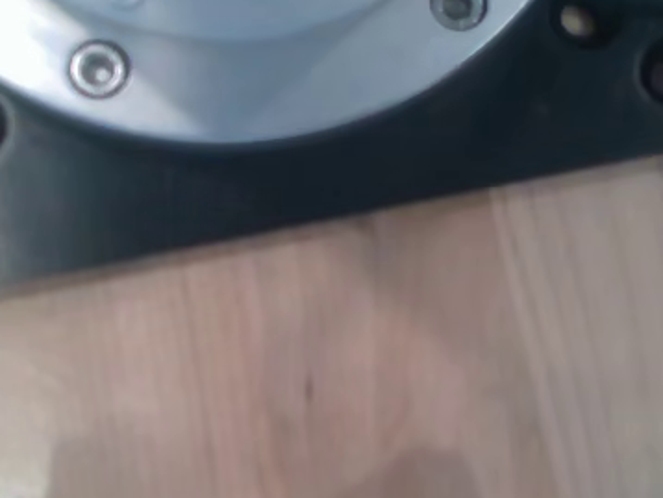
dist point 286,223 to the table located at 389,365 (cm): 3.5
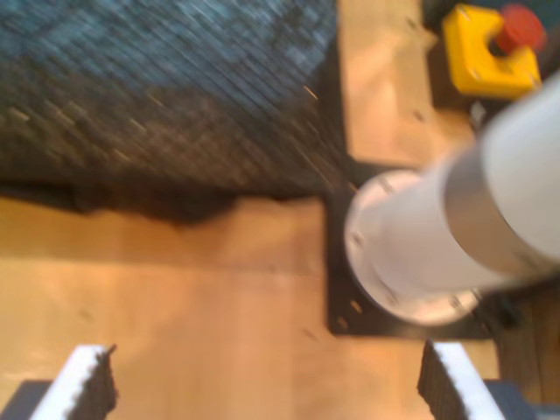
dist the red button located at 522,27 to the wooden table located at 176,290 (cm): 34.0
